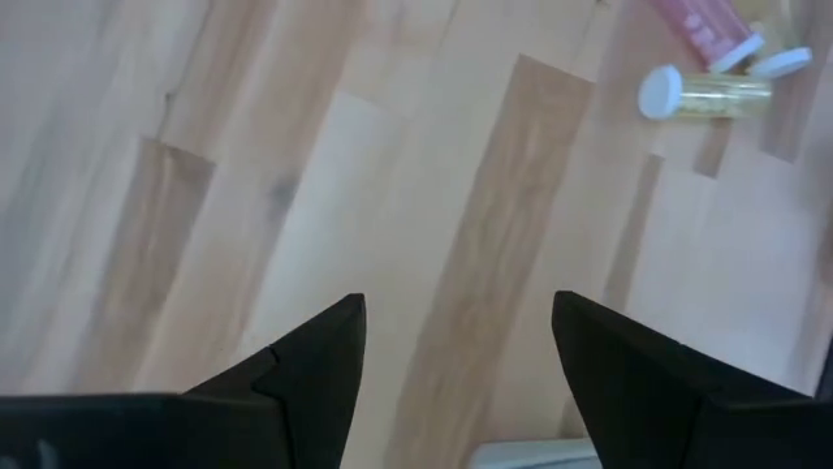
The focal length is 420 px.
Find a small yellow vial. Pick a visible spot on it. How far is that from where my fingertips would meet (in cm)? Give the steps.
Where the fingertips would meet: pixel (459, 312), depth ~ 11.0 cm
Small yellow vial: pixel (678, 95), depth ~ 21.7 cm
Ahead = object depth - fingertip depth = 21.7 - 11.0 = 10.7 cm
Right of the fingertips ~ 12.4 cm
Down from the fingertips ~ -9.3 cm
Total distance = sqrt(ahead**2 + right**2 + down**2) = sqrt(10.7**2 + 12.4**2 + (-9.3)**2) = 18.8 cm
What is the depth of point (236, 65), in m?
0.222
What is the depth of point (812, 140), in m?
0.250
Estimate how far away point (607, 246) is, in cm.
23.8
